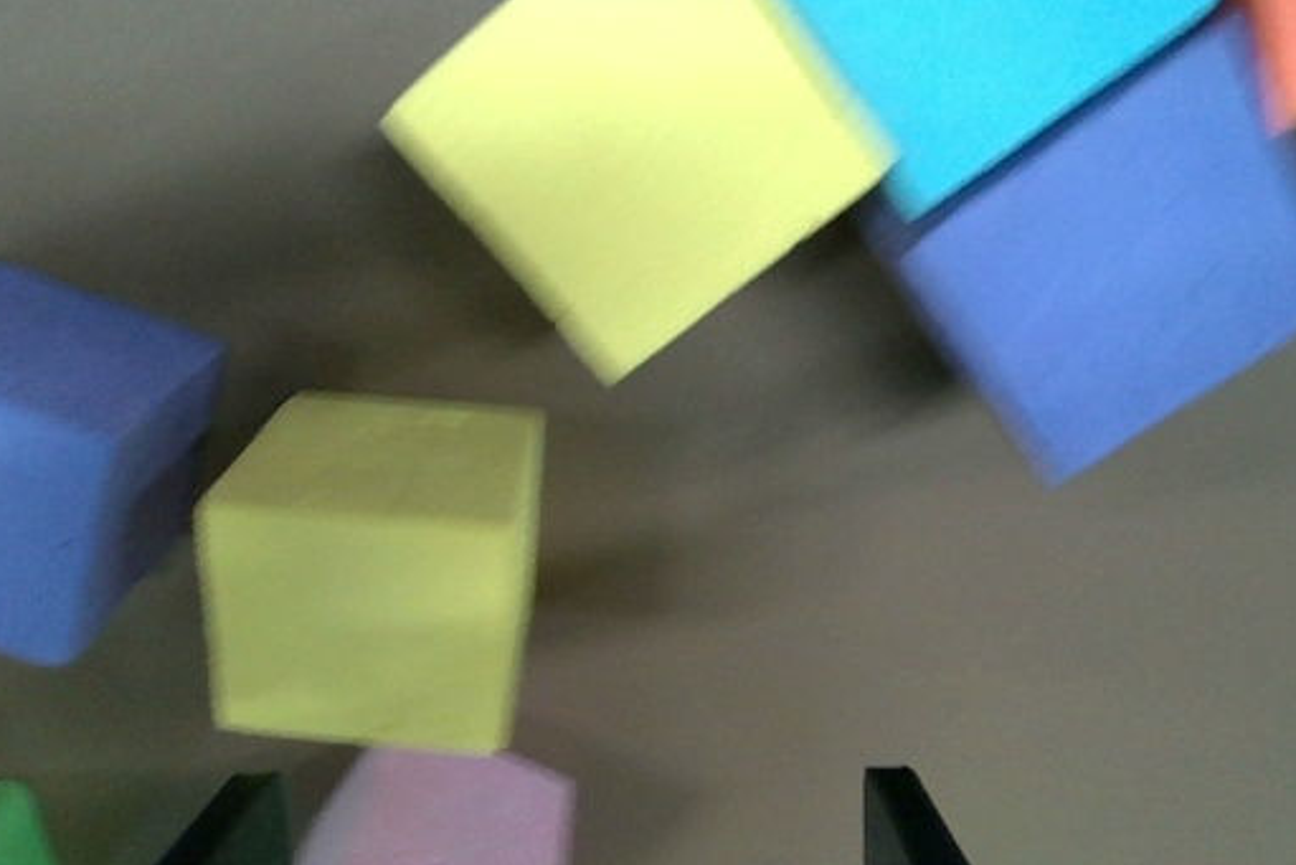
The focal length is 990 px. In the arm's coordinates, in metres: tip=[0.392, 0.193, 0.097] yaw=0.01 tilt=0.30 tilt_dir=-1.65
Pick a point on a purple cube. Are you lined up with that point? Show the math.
Purple cube: at (1129, 257)
Where the gripper would land: (607, 494)
Offset right in the picture ≈ 0.098 m
Offset up in the picture ≈ 0.078 m
Picture right, in the arm's axes = (cos(yaw), sin(yaw)) = (cos(0.01), sin(0.01)) = (1.000, 0.010)
Picture up, in the arm's axes = (-sin(yaw), cos(yaw)) = (-0.010, 1.000)
Move = offset right × picture right + offset up × picture up = 0.098 × (1.000, 0.010) + 0.078 × (-0.010, 1.000) = (0.097, 0.079) m
New position = tip + move = (0.392, 0.193) + (0.097, 0.079) = (0.489, 0.272) m
Length of the move = √(0.097² + 0.079²) = 0.125 m
Lined up (within 0.02 m)? 0.125 ≥ 0.02, so no
